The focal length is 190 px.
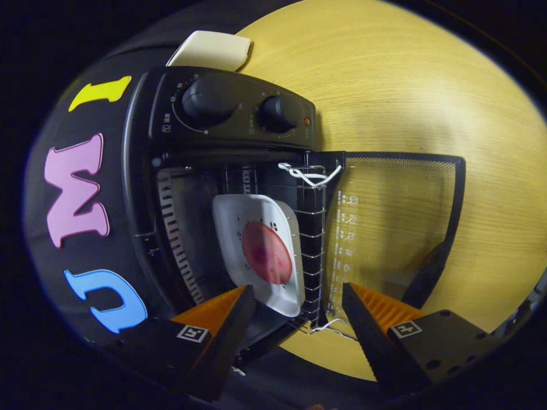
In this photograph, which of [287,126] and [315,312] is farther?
[315,312]

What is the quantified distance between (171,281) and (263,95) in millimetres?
169

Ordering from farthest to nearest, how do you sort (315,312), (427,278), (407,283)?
(315,312)
(407,283)
(427,278)

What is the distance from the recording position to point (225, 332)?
75 millimetres

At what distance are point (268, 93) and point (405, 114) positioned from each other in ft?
0.439

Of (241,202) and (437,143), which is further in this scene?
(241,202)

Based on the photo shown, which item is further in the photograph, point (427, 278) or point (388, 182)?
point (388, 182)

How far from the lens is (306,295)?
0.200 meters

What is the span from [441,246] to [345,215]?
0.369 feet

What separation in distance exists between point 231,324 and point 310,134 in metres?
0.191

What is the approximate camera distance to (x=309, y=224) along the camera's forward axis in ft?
0.584

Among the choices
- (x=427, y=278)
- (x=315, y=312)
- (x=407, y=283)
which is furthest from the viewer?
(x=315, y=312)

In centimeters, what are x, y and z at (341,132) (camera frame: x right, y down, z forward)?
(7.3, -9.5, 18.6)

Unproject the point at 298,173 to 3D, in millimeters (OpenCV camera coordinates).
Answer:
(21, -31, 155)

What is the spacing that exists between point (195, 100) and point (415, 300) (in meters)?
0.259

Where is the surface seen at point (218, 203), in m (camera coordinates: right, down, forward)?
(-0.071, -0.003, 0.234)

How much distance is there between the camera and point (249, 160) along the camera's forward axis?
13.9 cm

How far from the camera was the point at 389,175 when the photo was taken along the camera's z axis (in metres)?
0.156

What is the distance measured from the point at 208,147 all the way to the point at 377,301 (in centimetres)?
16.1

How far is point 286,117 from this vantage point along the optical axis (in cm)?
13.0

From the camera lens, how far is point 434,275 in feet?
0.354

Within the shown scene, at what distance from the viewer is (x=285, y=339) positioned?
19.8 cm

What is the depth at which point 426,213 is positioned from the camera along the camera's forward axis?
13.4 cm
